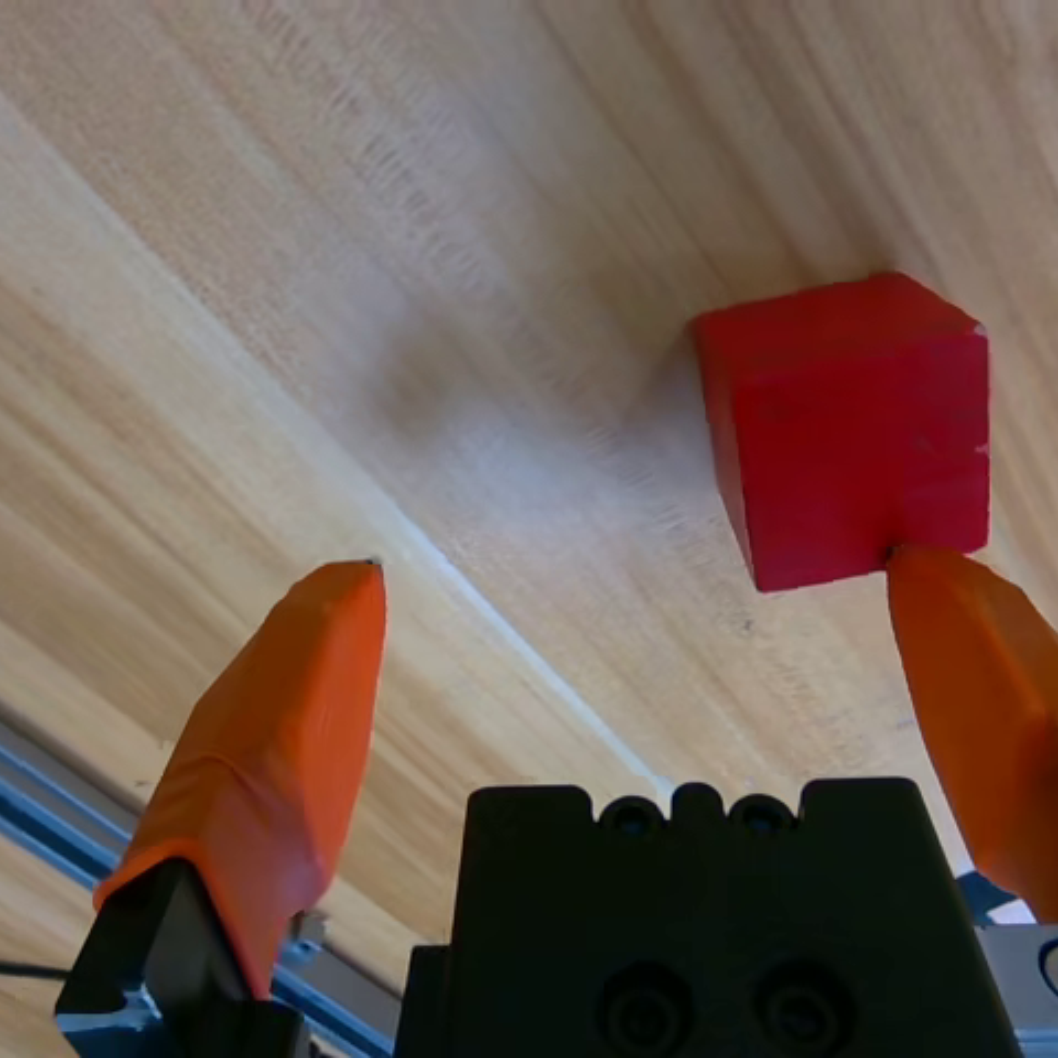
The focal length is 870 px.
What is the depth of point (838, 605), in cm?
20.1
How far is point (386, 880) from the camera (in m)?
0.242
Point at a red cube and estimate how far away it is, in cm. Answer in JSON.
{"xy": [847, 386], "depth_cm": 13.3}
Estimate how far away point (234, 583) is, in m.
0.194
